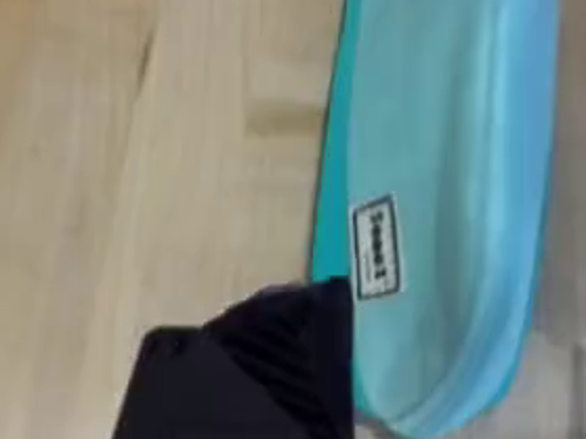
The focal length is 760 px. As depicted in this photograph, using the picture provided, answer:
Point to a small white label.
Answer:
[379, 248]

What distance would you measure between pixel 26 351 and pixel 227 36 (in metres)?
0.149

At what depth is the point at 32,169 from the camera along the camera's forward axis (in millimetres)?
297

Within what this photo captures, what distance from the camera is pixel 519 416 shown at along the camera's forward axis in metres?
0.267

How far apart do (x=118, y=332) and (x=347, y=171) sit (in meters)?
0.098

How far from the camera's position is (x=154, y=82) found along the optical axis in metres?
0.316

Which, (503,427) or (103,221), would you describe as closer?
(503,427)

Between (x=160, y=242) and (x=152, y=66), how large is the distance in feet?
0.256

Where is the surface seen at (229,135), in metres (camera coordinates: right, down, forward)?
(-0.024, -0.033, 0.307)

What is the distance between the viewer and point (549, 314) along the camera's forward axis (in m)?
0.283

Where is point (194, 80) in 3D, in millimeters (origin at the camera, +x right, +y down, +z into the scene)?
(-40, -56, 317)

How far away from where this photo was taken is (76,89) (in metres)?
0.312

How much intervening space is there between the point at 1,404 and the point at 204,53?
15.6cm

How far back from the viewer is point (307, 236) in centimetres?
29.1

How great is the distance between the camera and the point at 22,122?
30.5 centimetres

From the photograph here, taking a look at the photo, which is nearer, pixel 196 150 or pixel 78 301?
pixel 78 301

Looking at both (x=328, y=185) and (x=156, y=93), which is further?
(x=156, y=93)

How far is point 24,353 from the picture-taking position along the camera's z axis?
10.57 inches
